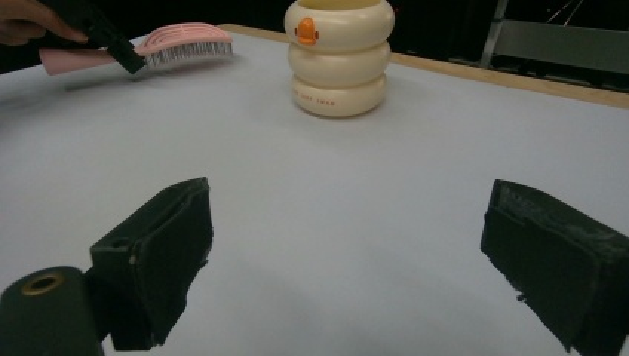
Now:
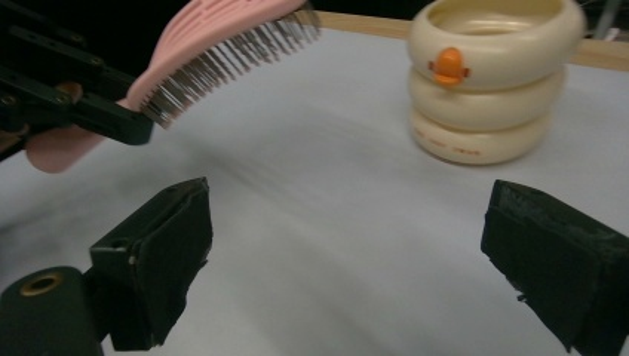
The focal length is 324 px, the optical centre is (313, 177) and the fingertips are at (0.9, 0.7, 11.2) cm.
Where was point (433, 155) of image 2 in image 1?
[309, 112]
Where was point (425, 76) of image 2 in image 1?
[294, 43]
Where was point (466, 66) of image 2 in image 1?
[316, 29]
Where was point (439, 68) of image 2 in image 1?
[301, 33]
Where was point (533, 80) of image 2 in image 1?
[365, 47]
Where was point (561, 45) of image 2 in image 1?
[379, 23]
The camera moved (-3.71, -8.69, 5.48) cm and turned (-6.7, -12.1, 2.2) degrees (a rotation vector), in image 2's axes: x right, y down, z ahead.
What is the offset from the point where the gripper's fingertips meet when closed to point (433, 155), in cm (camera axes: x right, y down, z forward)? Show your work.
In image 1: (309, 112)
Lens distortion: small
With the camera's turn undone = (309, 112) rotated by (6.7, 12.1, -2.2) degrees = (376, 68)
Shift in y = 68 - 155 = -87 px
Pixels from centre = 68 - 177 = -109 px
Depth = (focal length · move down - pixels from centre · move ahead) / shift = (324 · (-8.69) - (-109) · 5.48) / (-87) = (-2815.56 - (-597.32)) / (-87) = -2218.24 / (-87) = 25.5 cm
Right of the camera = (x - centre x) · depth / focal length = (433 - 313) · 25.5 / 324 = 9.4 cm
Down from the camera = (y - centre y) · depth / focal length = (155 - 177) · 25.5 / 324 = -1.7 cm
Offset = (right, down, depth) - fingertips = (9.4, -1.7, 25.5) - (0.9, 0.7, 11.2) = (8.5, -2.4, 14.3) cm
Is that point where the fingertips would close? no
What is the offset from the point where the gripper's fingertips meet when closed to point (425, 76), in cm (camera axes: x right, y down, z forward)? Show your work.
In image 1: (294, 43)
Lens distortion: small
With the camera's turn undone = (294, 43) rotated by (6.7, 12.1, -2.2) degrees = (358, -6)
Shift in y = -6 - 76 = -82 px
Pixels from centre = -6 - 177 = -183 px
Depth = (focal length · move down - pixels from centre · move ahead) / shift = (324 · (-8.69) - (-183) · 5.48) / (-82) = (-2815.56 - (-1002.84)) / (-82) = -1812.72 / (-82) = 22.1 cm
Right of the camera = (x - centre x) · depth / focal length = (425 - 313) · 22.1 / 324 = 7.6 cm
Down from the camera = (y - centre y) · depth / focal length = (76 - 177) · 22.1 / 324 = -6.9 cm
Offset = (right, down, depth) - fingertips = (7.6, -6.9, 22.1) - (0.9, 0.7, 11.2) = (6.7, -7.6, 10.9) cm
Is that point where the fingertips would close? no
